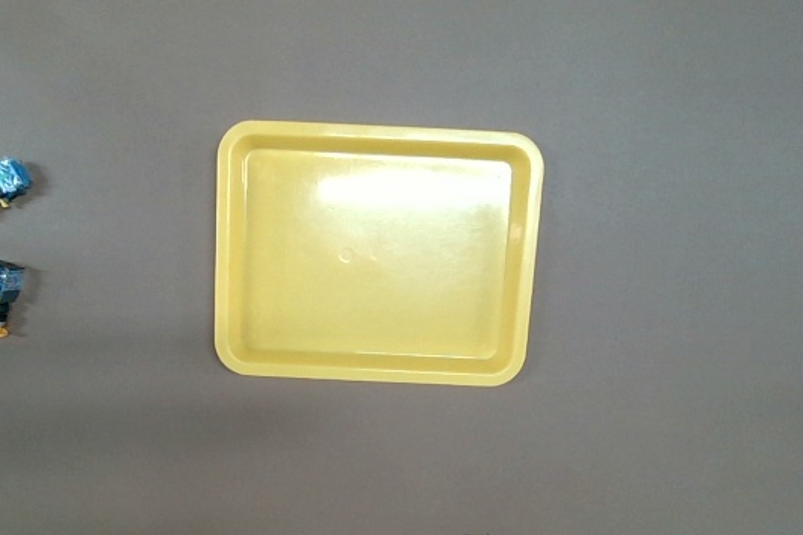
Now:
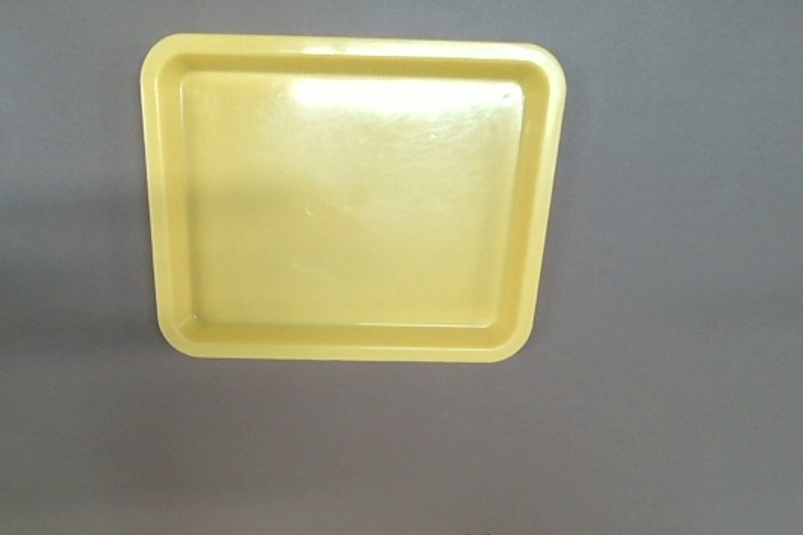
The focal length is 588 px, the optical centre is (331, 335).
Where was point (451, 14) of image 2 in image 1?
[454, 111]
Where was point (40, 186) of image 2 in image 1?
[128, 233]
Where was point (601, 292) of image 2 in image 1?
[582, 331]
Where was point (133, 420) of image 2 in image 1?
[183, 434]
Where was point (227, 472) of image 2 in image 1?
[260, 485]
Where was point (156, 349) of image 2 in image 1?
[209, 368]
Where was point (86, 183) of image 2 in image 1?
[165, 232]
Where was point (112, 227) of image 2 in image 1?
[182, 267]
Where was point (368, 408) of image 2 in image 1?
[386, 429]
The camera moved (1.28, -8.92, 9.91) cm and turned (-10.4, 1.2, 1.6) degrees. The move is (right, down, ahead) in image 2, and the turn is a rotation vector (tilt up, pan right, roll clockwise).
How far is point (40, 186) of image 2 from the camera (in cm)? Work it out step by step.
Match in image 1: (128, 233)
Lens distortion: small
With the camera's turn undone = (128, 233) rotated by (10.4, -1.2, -1.6) degrees = (99, 123)
Disparity in y = 123 - 186 = -63 px
Pixels from centre = 123 - 335 = -212 px
Depth = (focal length × move down - pixels from centre × move ahead) / disparity = (588 × (-8.92) - (-212) × 9.91) / (-63) = (-5244.96 - (-2100.92)) / (-63) = -3144.04 / (-63) = 49.9 cm
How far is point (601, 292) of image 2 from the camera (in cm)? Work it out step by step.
Match in image 1: (582, 331)
Lens distortion: small
With the camera's turn undone = (582, 331) rotated by (10.4, -1.2, -1.6) degrees = (570, 216)
Disparity in y = 216 - 292 = -76 px
Pixels from centre = 216 - 335 = -119 px
Depth = (focal length × move down - pixels from centre × move ahead) / disparity = (588 × (-8.92) - (-119) × 9.91) / (-76) = (-5244.96 - (-1179.29)) / (-76) = -4065.67 / (-76) = 53.5 cm
